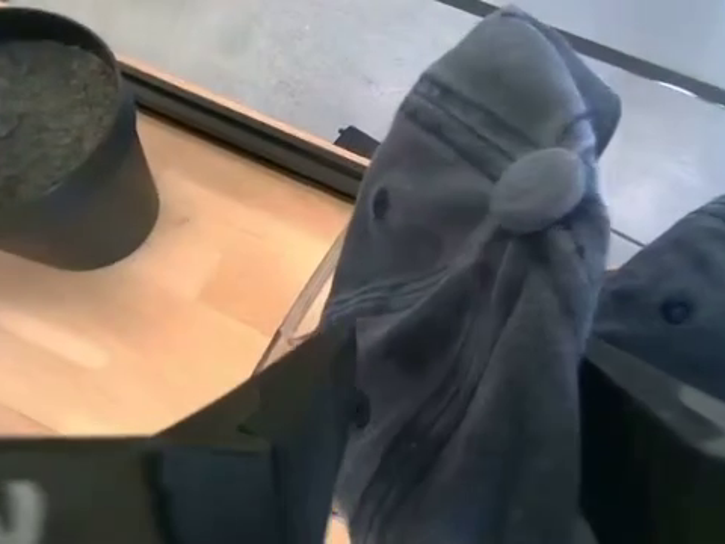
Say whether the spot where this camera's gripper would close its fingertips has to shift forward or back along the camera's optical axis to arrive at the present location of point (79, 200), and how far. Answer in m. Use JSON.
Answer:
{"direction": "forward", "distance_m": 0.134}

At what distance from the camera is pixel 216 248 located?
0.31 m

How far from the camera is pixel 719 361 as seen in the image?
0.380 feet

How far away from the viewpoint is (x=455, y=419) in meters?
0.09

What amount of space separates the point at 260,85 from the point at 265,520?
4.883ft

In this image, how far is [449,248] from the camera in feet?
0.34

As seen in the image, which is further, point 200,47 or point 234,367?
point 200,47

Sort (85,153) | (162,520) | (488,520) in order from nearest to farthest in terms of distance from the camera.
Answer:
(162,520) < (488,520) < (85,153)

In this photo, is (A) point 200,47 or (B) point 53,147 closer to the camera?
(B) point 53,147

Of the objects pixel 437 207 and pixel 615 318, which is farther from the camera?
pixel 615 318

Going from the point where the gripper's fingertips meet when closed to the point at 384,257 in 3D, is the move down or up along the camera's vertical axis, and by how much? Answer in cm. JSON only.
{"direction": "up", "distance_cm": 2.2}

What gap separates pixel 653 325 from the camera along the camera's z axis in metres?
0.13

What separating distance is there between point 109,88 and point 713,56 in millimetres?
1814

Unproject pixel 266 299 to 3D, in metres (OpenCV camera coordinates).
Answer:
(-0.056, 0.017, 0.301)

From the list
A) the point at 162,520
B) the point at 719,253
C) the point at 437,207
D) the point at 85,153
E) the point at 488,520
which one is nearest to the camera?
the point at 162,520

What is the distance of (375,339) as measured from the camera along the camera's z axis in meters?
0.10

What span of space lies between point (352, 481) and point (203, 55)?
156.9cm

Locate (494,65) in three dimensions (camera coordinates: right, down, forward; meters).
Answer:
(0.028, -0.044, 0.102)

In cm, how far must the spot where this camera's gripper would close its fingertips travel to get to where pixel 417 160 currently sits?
4.5

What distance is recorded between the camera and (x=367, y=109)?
4.563 ft

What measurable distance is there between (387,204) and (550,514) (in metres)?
0.07

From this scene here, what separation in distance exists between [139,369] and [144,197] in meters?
0.10

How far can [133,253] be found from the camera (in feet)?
1.03

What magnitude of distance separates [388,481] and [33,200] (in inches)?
8.34

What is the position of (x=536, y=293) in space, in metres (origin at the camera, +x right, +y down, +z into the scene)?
(0.029, 0.004, 0.080)

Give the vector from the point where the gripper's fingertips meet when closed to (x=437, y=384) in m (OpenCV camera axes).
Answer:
(-0.006, 0.003, -0.014)

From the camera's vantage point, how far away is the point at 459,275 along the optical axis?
0.09 metres
